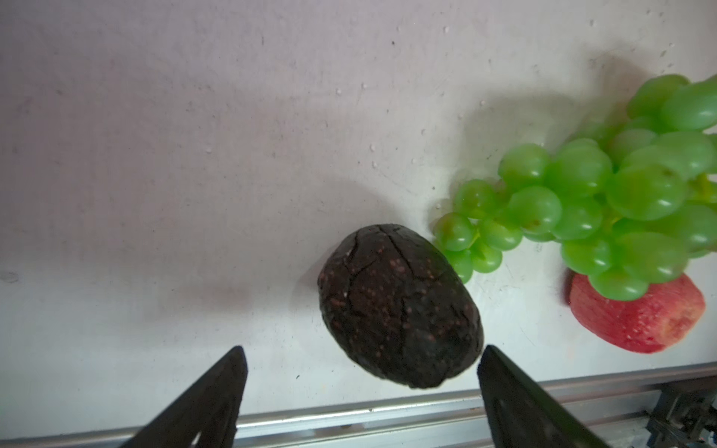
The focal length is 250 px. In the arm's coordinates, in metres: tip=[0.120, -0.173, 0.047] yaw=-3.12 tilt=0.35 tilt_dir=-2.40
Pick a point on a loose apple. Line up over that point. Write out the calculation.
Loose apple: at (639, 326)
Going straight down, the gripper lands at: (357, 365)
Error right in the picture ≈ 0.159 m
Error up in the picture ≈ -0.013 m, after correcting for the viewing angle (in raw pixels, the point is above the landing spot)
Picture right, in the arm's axes = (cos(yaw), sin(yaw)) = (cos(-3.12), sin(-3.12)) = (-1.000, -0.022)
Picture up, in the arm's axes = (-sin(yaw), cos(yaw)) = (0.022, -1.000)
Move = error right × picture right + error up × picture up = 0.159 × (-1.000, -0.022) + (-0.013) × (0.022, -1.000) = (-0.159, 0.010) m
Target = tip + move = (0.120, -0.173) + (-0.159, 0.010) = (-0.039, -0.163) m
Length of the move = √((-0.159)² + 0.010²) = 0.159 m
Lined up to begin with (within 0.02 m)? 0.159 ≥ 0.02, so no
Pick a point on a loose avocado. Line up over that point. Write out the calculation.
Loose avocado: at (400, 306)
Going straight down, the gripper lands at: (357, 365)
Error right in the picture ≈ 0.012 m
Error up in the picture ≈ 0.027 m
Picture right, in the arm's axes = (cos(yaw), sin(yaw)) = (cos(-3.12), sin(-3.12)) = (-1.000, -0.022)
Picture up, in the arm's axes = (-sin(yaw), cos(yaw)) = (0.022, -1.000)
Move = error right × picture right + error up × picture up = 0.012 × (-1.000, -0.022) + 0.027 × (0.022, -1.000) = (-0.011, -0.027) m
Target = tip + move = (0.120, -0.173) + (-0.011, -0.027) = (0.109, -0.200) m
Length of the move = √((-0.011)² + (-0.027)²) = 0.029 m
Lined up to begin with (within 0.02 m)? 0.029 ≥ 0.02, so no
